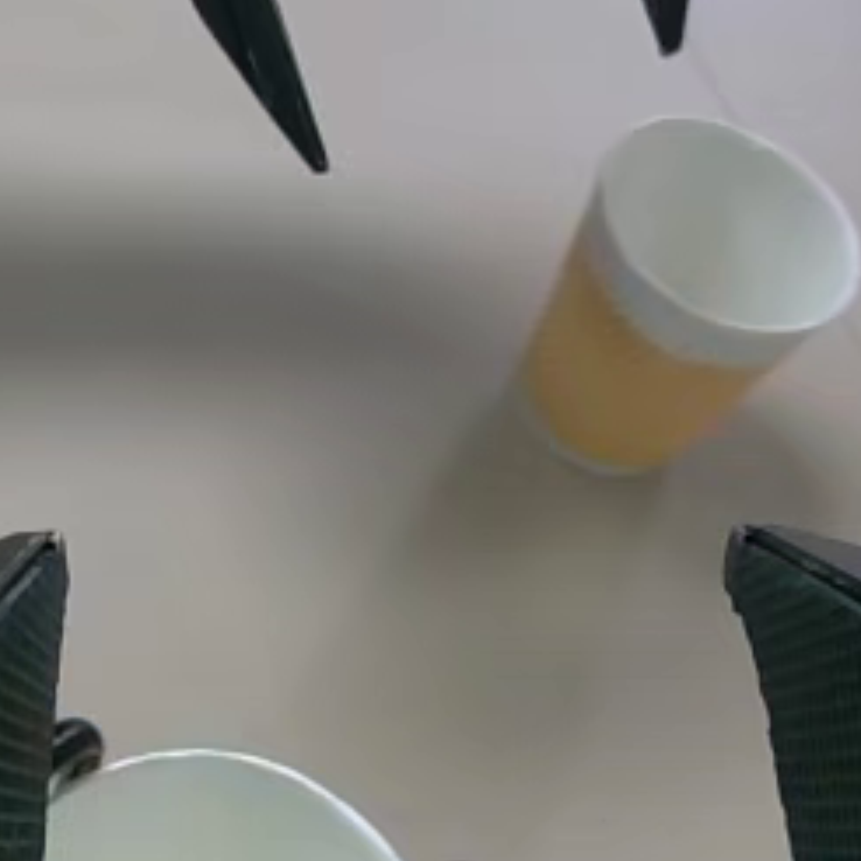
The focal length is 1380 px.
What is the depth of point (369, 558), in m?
0.38
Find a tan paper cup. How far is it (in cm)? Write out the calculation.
Pixel: (715, 253)
Edge pixels: (528, 409), (803, 164)
Apparent span = √((803 - 528)² + (409 - 164)²) = 368 px
True span ≈ 10.2 cm
Distance = focal length × true span / apparent span = 1380 × 10.2 / 368 = 38.2 cm
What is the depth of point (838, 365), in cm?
45.5
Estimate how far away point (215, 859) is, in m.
0.27
